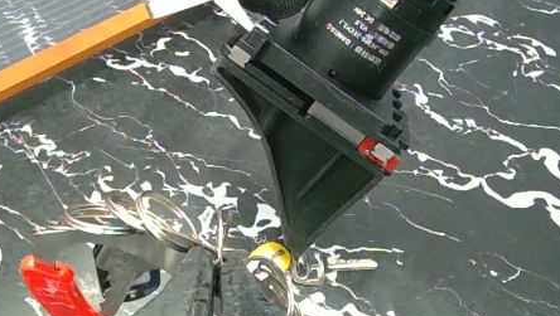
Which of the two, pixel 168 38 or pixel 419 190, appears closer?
pixel 419 190

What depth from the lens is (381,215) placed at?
14.30 inches

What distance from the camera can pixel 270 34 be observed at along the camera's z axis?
0.809 feet

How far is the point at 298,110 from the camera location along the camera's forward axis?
0.260 metres

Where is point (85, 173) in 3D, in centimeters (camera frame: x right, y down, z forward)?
(-13.2, 1.0, 36.0)

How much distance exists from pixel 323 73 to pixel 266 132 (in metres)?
0.048

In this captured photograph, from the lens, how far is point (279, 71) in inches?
9.80

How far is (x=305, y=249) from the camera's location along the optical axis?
316 mm

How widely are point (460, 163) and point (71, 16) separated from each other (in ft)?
1.051

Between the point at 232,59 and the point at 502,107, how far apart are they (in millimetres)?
261

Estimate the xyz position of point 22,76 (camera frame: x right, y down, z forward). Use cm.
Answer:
(-18.5, -5.9, 37.9)

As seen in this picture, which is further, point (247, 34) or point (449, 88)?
point (449, 88)

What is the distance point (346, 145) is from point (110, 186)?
0.174 meters

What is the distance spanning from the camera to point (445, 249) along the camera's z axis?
0.353 meters

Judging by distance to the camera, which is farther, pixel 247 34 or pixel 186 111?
pixel 186 111

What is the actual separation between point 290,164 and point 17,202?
18.5 centimetres

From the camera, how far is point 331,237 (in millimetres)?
349

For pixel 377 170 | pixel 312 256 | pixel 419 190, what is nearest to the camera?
pixel 377 170

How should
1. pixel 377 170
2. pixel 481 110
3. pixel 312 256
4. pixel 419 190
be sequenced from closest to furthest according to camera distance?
1. pixel 377 170
2. pixel 312 256
3. pixel 419 190
4. pixel 481 110

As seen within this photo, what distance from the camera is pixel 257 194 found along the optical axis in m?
0.363

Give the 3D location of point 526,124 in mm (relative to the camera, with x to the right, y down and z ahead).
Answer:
(182, -24, 426)

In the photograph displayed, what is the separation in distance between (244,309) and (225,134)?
30.1cm

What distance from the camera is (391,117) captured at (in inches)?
10.24
